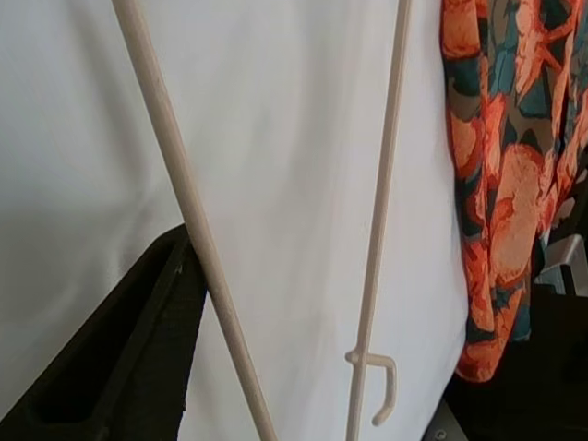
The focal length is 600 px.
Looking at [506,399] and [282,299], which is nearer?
[282,299]

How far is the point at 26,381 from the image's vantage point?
0.110m

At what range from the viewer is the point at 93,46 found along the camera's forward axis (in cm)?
10.9

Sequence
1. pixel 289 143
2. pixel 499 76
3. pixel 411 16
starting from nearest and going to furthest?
pixel 289 143, pixel 411 16, pixel 499 76

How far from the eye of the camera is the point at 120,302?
109mm

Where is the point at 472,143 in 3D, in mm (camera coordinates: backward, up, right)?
(-281, 37, 85)

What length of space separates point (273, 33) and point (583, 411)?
1.352 feet

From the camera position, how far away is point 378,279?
22.7cm

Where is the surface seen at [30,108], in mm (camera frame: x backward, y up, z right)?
(-102, 17, -40)

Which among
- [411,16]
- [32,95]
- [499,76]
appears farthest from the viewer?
[499,76]

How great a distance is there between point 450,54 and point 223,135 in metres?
0.150

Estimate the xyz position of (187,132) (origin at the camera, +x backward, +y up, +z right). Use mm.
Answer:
(-131, 18, -21)

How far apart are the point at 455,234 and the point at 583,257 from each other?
14.83 inches

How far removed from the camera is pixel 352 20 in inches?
7.12

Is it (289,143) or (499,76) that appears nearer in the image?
(289,143)

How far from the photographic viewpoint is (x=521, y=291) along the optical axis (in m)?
0.406

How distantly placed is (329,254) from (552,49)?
0.238 m

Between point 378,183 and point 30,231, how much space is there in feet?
0.437

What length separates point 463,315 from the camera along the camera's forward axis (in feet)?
1.205

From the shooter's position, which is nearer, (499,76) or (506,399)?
(499,76)

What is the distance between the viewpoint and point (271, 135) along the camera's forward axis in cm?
15.6

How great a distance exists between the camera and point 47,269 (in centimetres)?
10.9

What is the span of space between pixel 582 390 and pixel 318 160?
1.253ft
